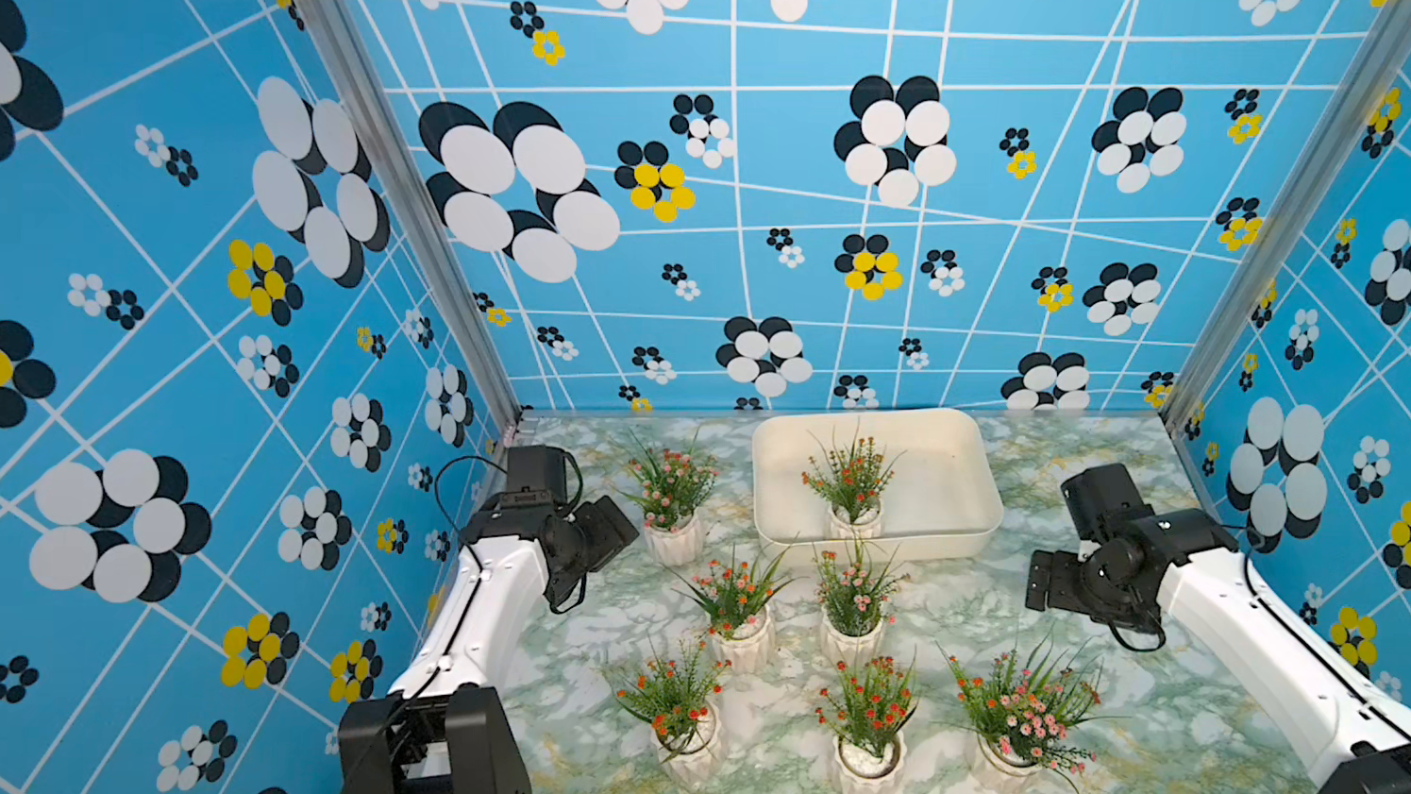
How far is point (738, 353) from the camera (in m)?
1.181
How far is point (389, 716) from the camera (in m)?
0.434
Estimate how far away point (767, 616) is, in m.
0.892
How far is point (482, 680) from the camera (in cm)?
46.7
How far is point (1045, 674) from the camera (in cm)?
76.3
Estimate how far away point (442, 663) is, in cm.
47.4
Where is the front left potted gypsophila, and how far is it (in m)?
(678, 699), 0.788 m
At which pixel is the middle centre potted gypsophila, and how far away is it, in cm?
(854, 589), 86.2 cm
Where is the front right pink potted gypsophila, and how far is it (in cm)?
(1029, 716), 73.4 cm
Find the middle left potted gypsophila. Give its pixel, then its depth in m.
(736, 597), 0.849 m
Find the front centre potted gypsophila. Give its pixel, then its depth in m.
(870, 711), 0.740 m
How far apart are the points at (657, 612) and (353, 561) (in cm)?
38.1
